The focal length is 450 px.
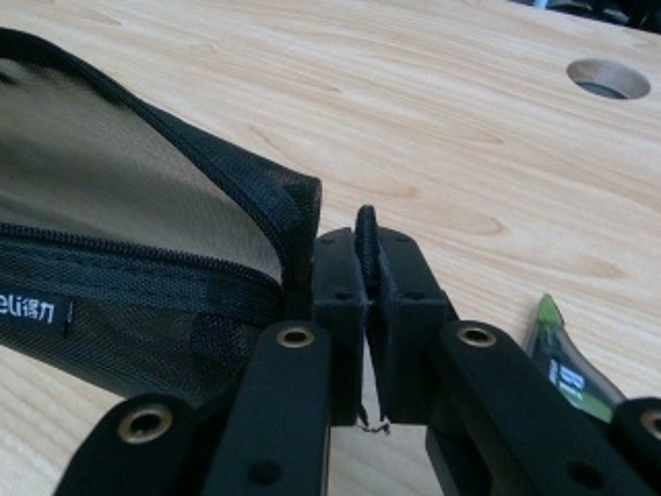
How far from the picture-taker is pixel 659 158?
9.58 inches

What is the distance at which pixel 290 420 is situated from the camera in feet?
0.181

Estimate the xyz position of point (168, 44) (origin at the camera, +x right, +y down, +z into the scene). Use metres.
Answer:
(-0.112, -0.140, 0.304)

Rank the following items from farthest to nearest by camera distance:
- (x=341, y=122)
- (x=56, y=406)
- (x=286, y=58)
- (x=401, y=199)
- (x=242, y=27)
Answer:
(x=242, y=27)
(x=286, y=58)
(x=341, y=122)
(x=401, y=199)
(x=56, y=406)

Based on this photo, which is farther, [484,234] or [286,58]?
[286,58]

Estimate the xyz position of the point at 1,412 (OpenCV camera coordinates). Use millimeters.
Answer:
(-108, 54, 143)

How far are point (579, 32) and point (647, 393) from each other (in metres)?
0.287

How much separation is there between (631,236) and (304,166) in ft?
0.506

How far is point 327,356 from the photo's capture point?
6.7cm

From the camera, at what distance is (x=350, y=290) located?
0.266 feet

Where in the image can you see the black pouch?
(85,228)

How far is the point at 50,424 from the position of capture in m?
0.141

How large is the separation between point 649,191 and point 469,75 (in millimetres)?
125

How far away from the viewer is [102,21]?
0.323m

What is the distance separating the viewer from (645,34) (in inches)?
13.28

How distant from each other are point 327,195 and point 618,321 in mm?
131

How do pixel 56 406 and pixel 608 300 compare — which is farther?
pixel 608 300

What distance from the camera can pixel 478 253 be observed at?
0.196m
